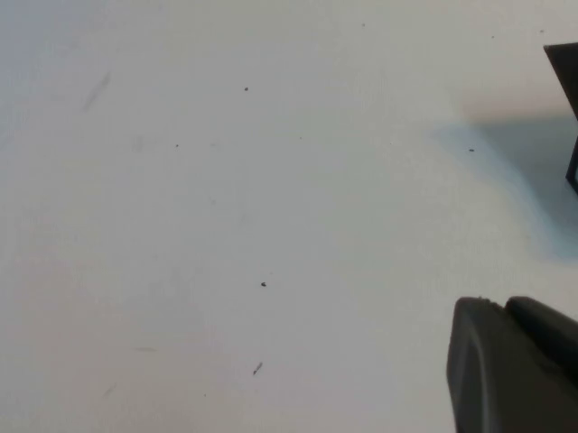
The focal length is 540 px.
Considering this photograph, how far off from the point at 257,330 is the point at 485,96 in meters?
0.249

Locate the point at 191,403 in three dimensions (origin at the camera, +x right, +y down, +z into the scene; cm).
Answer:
(-4.3, 8.2, 25.0)

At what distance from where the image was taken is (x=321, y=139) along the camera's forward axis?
387 millimetres

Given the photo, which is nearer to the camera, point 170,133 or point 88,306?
point 88,306

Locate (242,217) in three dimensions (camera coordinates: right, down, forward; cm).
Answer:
(-2.7, -0.4, 33.7)

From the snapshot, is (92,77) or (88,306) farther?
(92,77)

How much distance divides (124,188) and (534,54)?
328 mm

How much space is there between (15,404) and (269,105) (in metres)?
0.271

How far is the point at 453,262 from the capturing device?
11.45 inches

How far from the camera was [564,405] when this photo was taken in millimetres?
68

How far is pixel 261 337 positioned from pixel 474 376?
0.657 feet

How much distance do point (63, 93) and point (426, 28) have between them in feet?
1.056

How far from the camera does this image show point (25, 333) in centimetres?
29.1

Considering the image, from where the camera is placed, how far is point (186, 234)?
0.333 m

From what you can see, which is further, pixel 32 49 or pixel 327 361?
pixel 32 49

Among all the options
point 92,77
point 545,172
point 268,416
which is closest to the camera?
point 268,416

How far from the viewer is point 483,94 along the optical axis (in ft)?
1.314

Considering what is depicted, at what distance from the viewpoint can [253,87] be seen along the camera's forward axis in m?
0.449

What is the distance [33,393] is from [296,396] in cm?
12.7

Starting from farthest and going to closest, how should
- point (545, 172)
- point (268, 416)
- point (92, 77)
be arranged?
point (92, 77) → point (545, 172) → point (268, 416)

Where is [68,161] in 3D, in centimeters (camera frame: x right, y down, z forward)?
(-15.9, -4.6, 40.2)

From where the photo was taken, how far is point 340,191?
1.127 feet

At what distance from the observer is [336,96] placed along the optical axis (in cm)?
42.4
